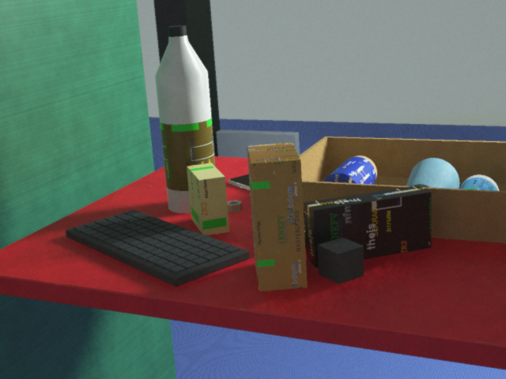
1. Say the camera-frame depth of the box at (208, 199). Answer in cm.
~120 cm.
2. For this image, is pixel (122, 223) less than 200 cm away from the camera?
Yes.
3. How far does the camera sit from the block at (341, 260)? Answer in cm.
~100 cm.
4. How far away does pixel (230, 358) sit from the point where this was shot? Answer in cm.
~256 cm.
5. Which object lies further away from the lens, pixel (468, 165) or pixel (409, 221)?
Pixel (468, 165).
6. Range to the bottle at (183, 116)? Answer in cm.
~129 cm.
